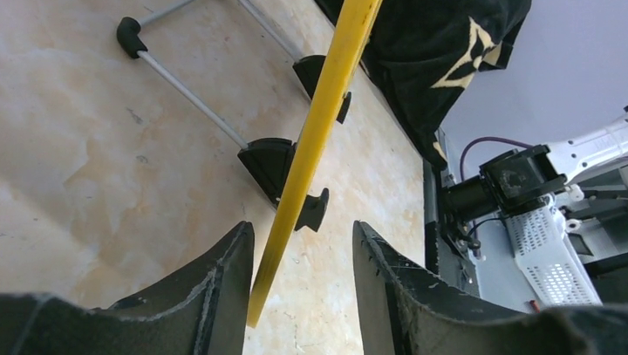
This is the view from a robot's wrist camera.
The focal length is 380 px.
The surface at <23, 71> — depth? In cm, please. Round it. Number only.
16
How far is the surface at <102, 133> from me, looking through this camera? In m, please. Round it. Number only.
0.18
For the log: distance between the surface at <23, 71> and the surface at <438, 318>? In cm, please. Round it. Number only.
19
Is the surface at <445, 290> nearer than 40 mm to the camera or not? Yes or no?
No
